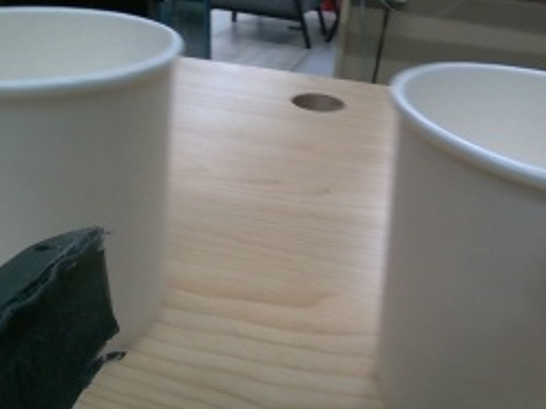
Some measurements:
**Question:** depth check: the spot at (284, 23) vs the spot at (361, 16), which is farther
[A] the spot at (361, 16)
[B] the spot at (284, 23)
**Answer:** B

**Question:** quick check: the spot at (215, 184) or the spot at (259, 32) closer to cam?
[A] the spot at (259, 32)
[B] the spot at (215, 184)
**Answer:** B

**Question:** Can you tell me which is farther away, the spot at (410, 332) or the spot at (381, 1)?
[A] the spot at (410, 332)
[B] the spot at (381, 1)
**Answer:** B

